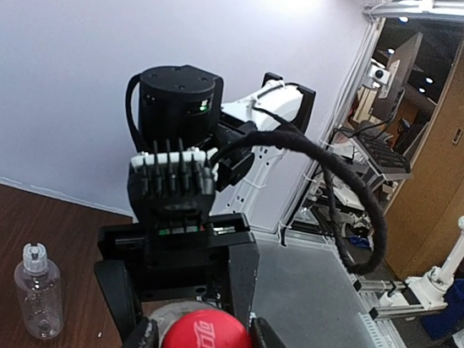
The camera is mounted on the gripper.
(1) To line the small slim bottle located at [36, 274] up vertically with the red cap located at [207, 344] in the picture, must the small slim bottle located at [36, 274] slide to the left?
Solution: No.
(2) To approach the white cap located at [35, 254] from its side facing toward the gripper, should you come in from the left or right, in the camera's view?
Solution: Right.
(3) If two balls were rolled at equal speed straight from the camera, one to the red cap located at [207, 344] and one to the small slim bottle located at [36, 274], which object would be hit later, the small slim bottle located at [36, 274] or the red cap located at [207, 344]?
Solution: The small slim bottle.
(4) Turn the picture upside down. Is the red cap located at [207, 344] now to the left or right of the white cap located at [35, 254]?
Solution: Left.
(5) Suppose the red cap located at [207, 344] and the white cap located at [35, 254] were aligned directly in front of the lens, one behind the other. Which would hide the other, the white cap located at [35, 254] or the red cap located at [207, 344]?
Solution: The red cap.
